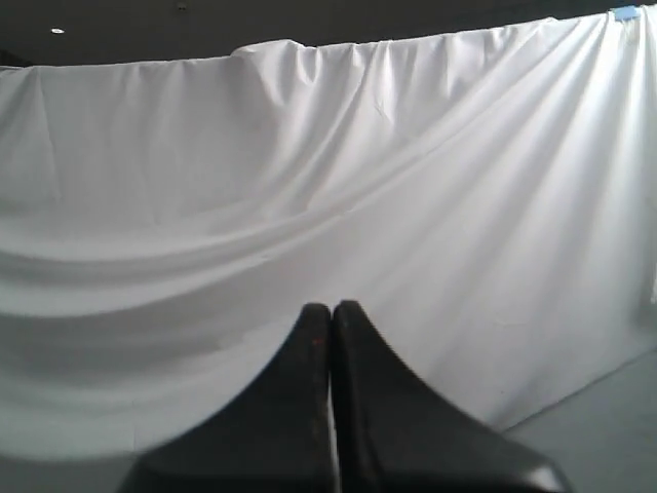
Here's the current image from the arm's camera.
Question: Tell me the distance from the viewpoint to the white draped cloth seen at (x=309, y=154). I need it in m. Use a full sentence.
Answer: The distance from the camera to the white draped cloth seen at (x=309, y=154) is 1.211 m.

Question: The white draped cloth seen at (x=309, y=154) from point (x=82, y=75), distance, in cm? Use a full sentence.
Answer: A string stretched from the white draped cloth seen at (x=309, y=154) to point (x=82, y=75) would measure 55.9 cm.

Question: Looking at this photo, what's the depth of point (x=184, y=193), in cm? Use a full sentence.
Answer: From the lens, point (x=184, y=193) is about 119.9 cm away.

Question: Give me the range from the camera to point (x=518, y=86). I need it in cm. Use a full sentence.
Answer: Point (x=518, y=86) appears at a camera distance of 117.6 cm.

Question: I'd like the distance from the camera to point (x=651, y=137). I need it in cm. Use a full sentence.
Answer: Looking through the camera, point (x=651, y=137) is about 119.9 cm away.

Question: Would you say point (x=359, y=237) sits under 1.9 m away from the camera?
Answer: yep

